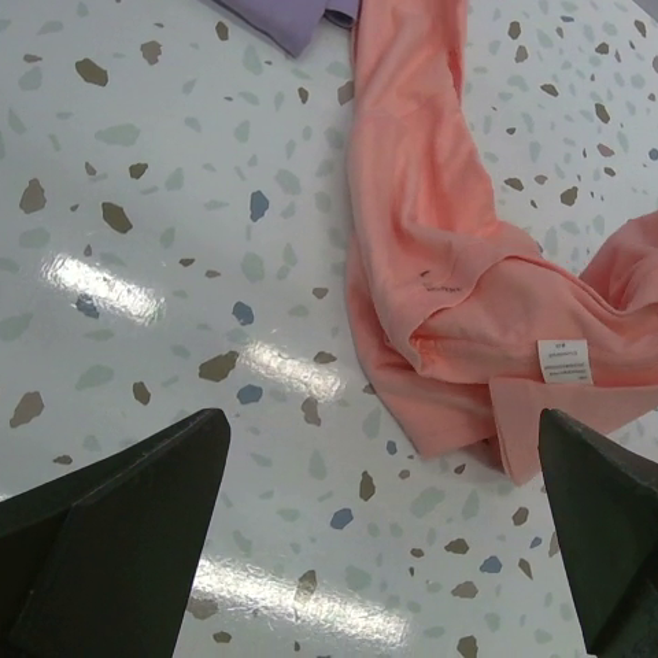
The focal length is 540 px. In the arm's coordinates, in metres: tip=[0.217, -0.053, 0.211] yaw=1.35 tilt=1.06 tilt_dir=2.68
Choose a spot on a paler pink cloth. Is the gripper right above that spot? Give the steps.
Paler pink cloth: at (454, 294)
Spot straight below the gripper: (263, 422)
Gap right in the picture ≈ 0.099 m
Gap up in the picture ≈ 0.078 m
Picture right, in the arm's axes = (cos(yaw), sin(yaw)) = (cos(1.35), sin(1.35)) = (0.219, 0.976)
Picture up, in the arm's axes = (-sin(yaw), cos(yaw)) = (-0.976, 0.219)
Move = gap right × picture right + gap up × picture up = 0.099 × (0.219, 0.976) + 0.078 × (-0.976, 0.219) = (-0.054, 0.114) m
Target = tip + move = (0.217, -0.053) + (-0.054, 0.114) = (0.163, 0.061) m
Distance to move = √((-0.054)² + 0.114²) = 0.126 m
Lined up (within 0.02 m)? 0.126 ≥ 0.02, so no
